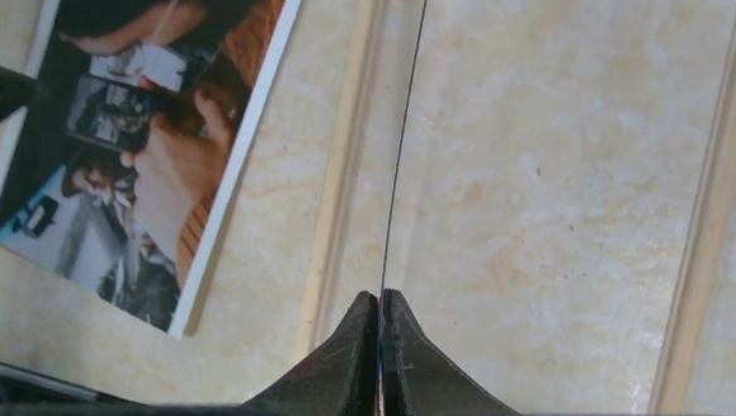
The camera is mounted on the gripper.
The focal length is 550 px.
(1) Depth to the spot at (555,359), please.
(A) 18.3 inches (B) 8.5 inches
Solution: (A)
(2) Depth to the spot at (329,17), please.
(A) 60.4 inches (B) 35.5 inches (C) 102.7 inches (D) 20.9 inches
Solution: (D)
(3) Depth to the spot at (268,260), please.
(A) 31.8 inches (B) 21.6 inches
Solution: (B)
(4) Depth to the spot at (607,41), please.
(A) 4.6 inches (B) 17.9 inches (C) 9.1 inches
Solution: (B)
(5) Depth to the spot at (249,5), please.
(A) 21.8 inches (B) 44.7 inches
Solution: (A)
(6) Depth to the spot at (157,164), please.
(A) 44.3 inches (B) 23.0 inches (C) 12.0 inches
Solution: (B)
